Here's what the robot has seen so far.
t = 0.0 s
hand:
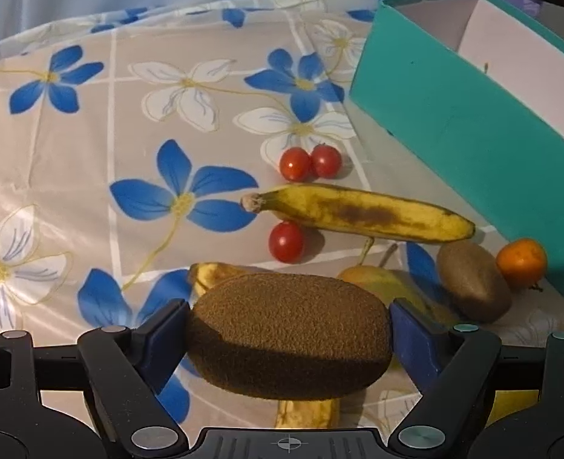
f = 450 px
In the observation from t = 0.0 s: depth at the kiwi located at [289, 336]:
12.9 cm
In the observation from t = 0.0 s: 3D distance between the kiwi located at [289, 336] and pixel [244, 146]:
26.3 cm
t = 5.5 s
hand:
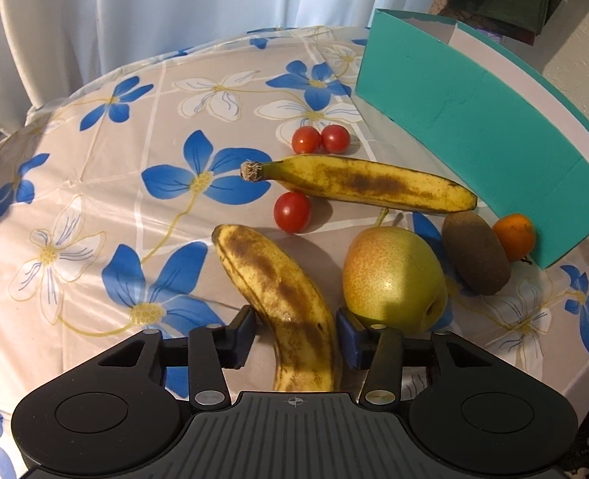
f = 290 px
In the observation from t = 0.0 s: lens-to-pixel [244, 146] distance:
37.1 cm
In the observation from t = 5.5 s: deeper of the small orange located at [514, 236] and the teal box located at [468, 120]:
The teal box
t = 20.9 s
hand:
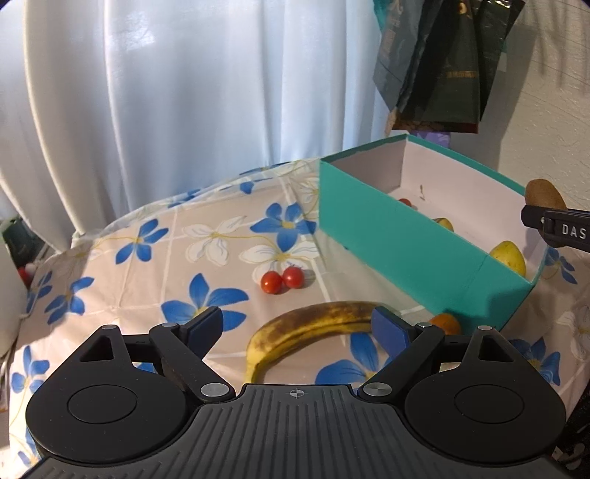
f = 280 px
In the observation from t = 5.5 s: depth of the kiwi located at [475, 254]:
17.0 cm
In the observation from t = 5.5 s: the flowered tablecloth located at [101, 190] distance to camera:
20.9 cm
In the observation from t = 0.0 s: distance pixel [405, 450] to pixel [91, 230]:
28.3 cm
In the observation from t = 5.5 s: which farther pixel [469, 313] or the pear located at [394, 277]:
Pixel [469, 313]
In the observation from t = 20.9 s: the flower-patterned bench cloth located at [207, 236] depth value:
41.2 cm
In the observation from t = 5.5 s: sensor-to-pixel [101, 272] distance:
17.2 cm
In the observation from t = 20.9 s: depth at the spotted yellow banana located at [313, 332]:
25.3 cm
